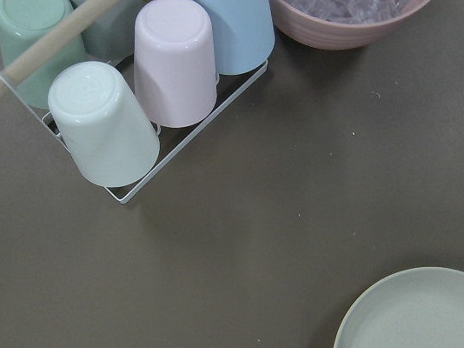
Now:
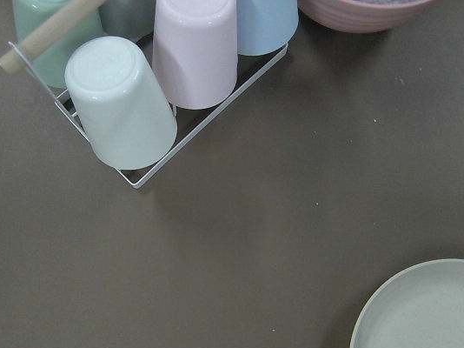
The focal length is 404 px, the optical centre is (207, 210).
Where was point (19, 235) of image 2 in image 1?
[8, 252]
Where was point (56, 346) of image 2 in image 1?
out of view
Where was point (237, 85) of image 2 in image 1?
[218, 103]
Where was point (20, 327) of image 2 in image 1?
[10, 342]
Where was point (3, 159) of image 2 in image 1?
out of view
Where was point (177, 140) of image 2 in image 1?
[161, 156]
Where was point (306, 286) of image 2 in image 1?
[289, 296]
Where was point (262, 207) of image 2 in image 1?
[246, 219]
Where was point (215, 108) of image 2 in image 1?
[196, 125]
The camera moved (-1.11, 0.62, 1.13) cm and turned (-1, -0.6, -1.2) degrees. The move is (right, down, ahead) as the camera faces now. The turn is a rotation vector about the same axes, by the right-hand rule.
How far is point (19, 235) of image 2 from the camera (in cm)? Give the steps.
Same point in image 1: (8, 252)
Lens distortion: small
Corrected for the turn = (8, 252) rotated by (1, 0.6, 1.2) degrees = (13, 241)
Parallax in x = 13 - 19 = -6 px, too small to triangulate
Depth ≈ 41.8 cm
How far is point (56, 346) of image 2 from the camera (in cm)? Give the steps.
Same point in image 1: out of view, so can't triangulate
Depth ≈ 39.6 cm
